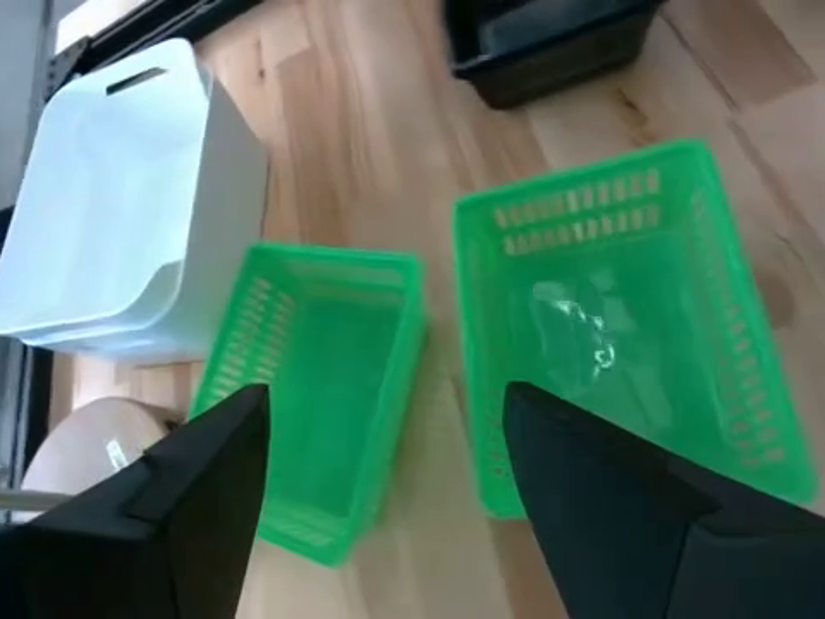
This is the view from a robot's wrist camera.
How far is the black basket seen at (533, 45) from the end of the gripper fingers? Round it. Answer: 11 inches
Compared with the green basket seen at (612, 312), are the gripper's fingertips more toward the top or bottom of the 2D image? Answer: Bottom
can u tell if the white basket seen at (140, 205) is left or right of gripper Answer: Left
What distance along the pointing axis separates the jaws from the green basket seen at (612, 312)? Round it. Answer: 7 inches
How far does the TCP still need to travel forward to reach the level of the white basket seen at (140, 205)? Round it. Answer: 15 inches
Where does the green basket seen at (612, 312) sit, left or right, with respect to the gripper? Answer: Right
